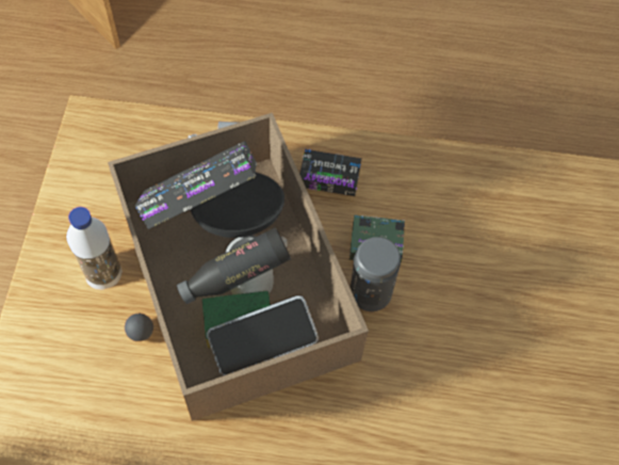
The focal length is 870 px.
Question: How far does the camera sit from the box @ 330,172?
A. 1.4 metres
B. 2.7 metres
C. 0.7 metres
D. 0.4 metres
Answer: A

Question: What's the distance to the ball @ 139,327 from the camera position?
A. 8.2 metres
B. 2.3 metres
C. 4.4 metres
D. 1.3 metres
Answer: D

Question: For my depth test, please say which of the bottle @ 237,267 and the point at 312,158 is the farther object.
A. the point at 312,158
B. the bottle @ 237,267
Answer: A

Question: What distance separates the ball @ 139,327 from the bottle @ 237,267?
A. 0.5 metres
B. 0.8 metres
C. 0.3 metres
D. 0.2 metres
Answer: D

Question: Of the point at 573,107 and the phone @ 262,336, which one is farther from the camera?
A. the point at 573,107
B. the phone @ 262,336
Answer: A

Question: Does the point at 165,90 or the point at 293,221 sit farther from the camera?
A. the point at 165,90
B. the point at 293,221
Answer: A

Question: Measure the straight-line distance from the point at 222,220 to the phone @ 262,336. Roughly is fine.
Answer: 0.2 metres

